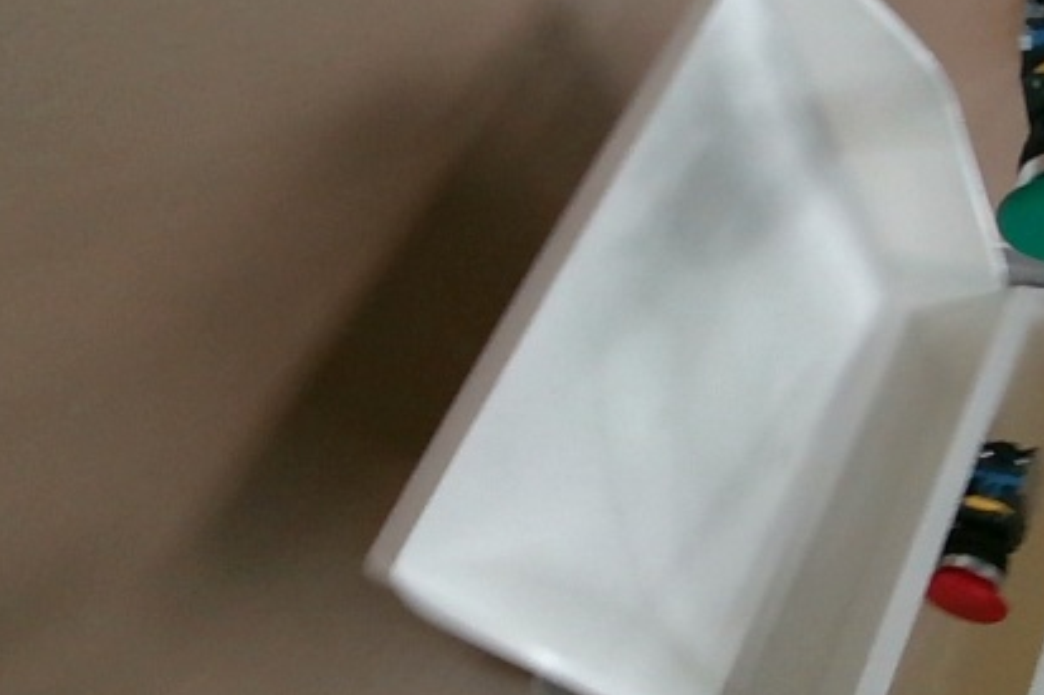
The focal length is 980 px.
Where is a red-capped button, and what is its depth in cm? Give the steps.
Pixel: (977, 552)
Edge pixels: (961, 621), (1006, 442)
Apparent size = sqrt((1006 - 961)^2 + (621 - 442)^2) = 185 px
Real size: about 8.1 cm
Distance = focal length * real size / apparent size = 980 * 8.1 / 185 = 42.9 cm
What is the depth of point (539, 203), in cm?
40.3
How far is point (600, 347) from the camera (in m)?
0.363
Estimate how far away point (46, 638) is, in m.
0.281
